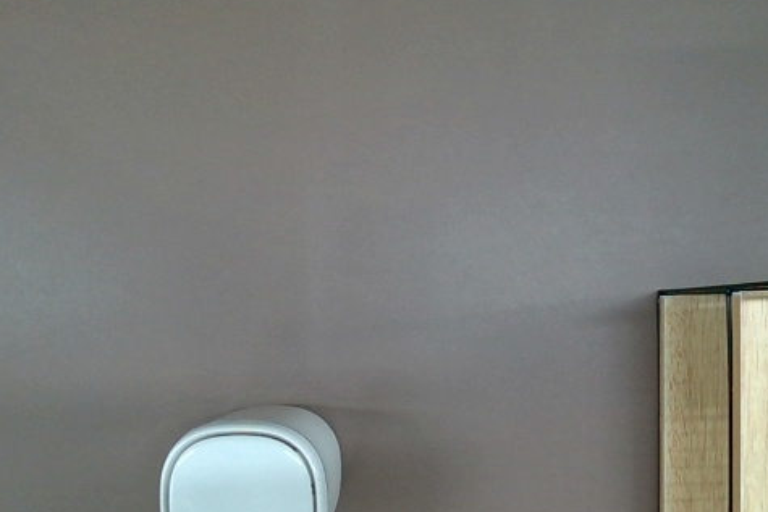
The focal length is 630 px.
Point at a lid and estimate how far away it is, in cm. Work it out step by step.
Pixel: (238, 491)
Edges: (167, 508), (314, 508)
Apparent span = 314 - 167 = 147 px
Real span ≈ 11.8 cm
Distance from the camera = focal length × real span / apparent span = 630 × 11.8 / 147 = 50.6 cm
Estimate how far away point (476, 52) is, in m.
0.61
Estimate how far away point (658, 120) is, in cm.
61.2
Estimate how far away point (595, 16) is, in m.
0.60
